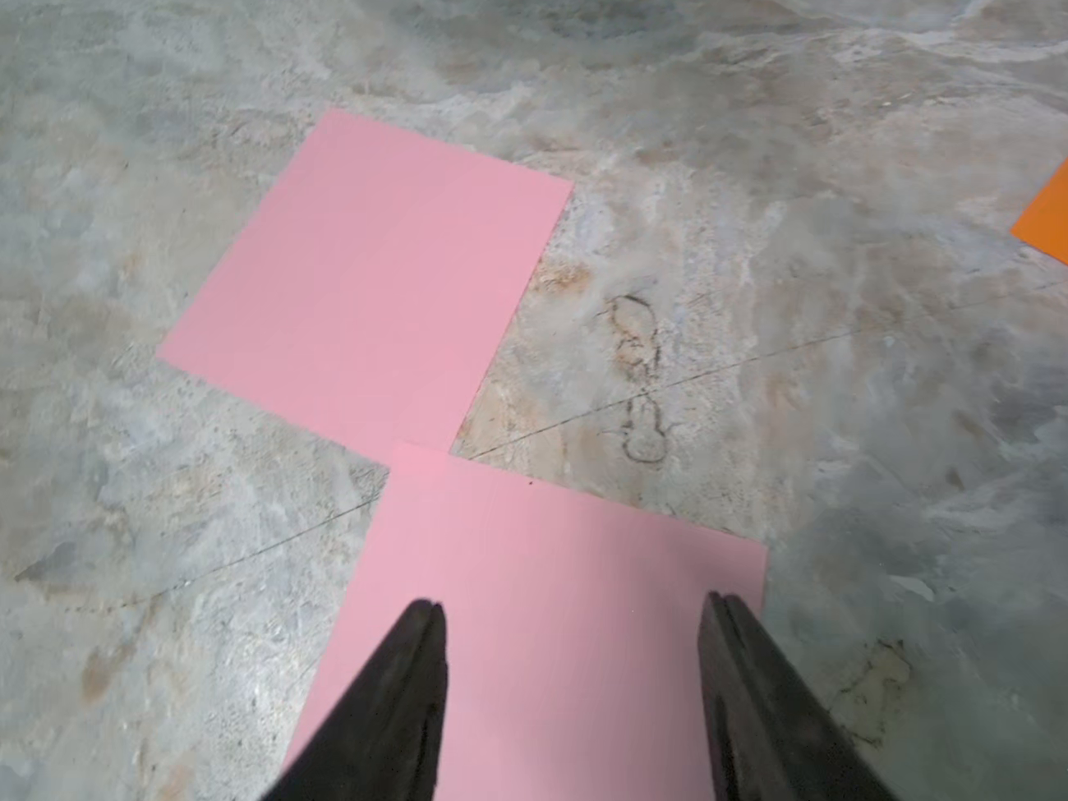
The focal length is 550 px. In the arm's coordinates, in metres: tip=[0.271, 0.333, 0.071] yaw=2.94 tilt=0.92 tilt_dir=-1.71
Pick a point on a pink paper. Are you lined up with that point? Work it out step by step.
Pink paper: pixel (345, 322)
Going straight down, the gripper lands at: (587, 636)
Gap right in the image ~ -0.089 m
Gap up in the image ~ 0.097 m
Image right, in the arm's axes = (cos(yaw), sin(yaw)) = (cos(2.94), sin(2.94)) = (-0.980, 0.200)
Image up, in the arm's axes = (-sin(yaw), cos(yaw)) = (-0.200, -0.980)
Move = gap right * image right + gap up * image up = -0.089 * (-0.980, 0.200) + 0.097 * (-0.200, -0.980) = (0.068, -0.113) m
Goal = tip + move = (0.271, 0.333) + (0.068, -0.113) = (0.339, 0.220) m
Length of the move = sqrt(0.068**2 + (-0.113)**2) = 0.132 m
Lined up (within 0.02 m)? 0.132 >= 0.02, so no
